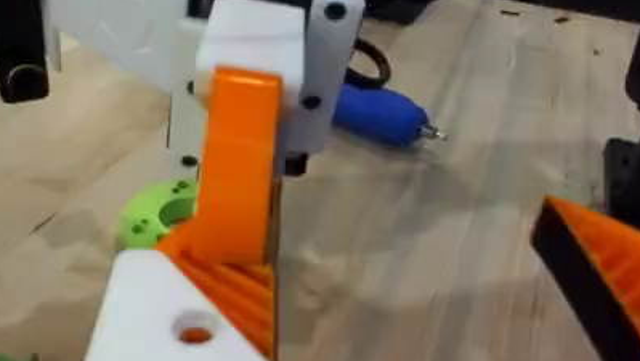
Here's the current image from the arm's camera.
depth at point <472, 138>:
22.6 inches
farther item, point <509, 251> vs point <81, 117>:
point <81, 117>
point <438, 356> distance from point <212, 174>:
9.9 inches
